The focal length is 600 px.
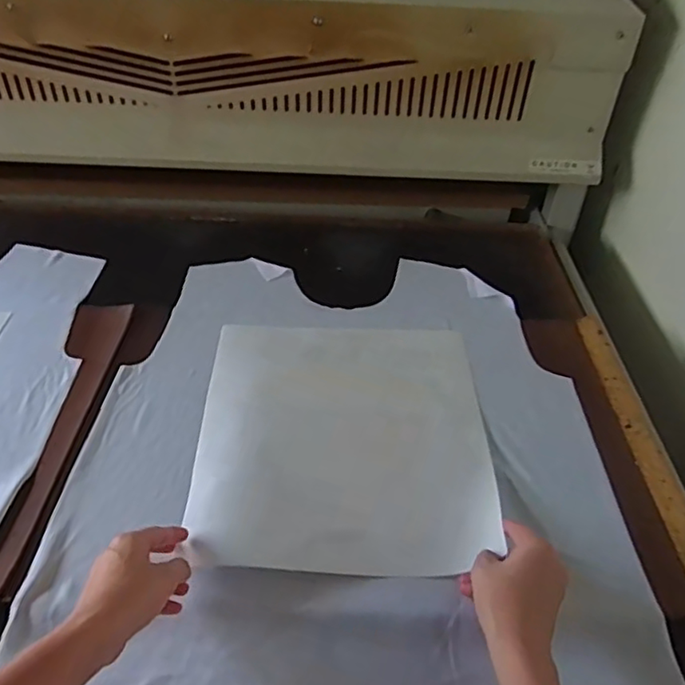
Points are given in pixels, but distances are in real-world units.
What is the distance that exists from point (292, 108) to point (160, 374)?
50.1 centimetres

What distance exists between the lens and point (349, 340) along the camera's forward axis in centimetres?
79.0

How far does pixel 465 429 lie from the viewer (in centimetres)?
67.6

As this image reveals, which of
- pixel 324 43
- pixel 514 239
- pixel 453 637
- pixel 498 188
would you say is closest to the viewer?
pixel 453 637

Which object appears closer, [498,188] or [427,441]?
[427,441]

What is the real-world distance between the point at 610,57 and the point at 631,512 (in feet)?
2.241

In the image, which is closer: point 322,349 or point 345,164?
point 322,349

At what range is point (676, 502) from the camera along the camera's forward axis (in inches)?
23.96

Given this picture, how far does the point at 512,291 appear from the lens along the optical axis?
35.12 inches

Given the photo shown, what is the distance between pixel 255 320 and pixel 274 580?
1.254ft

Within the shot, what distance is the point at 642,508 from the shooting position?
1.998 ft

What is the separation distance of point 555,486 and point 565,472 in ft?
0.081

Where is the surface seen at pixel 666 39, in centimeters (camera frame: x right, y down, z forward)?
(50.1, -46.9, 93.6)

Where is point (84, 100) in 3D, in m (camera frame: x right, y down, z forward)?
(-0.414, -0.389, 0.970)

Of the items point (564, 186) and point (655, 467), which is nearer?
point (655, 467)

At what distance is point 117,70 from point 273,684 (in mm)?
888

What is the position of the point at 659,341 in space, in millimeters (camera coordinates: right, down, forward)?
(469, -2, 893)

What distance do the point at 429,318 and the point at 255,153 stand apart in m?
0.446

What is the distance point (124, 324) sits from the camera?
79.8cm

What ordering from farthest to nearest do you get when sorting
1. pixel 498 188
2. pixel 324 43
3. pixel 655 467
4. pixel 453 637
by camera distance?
pixel 498 188 > pixel 324 43 > pixel 655 467 > pixel 453 637

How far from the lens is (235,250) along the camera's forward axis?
1.006 m

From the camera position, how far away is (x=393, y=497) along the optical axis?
60.7 centimetres

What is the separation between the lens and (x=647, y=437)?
67.6cm
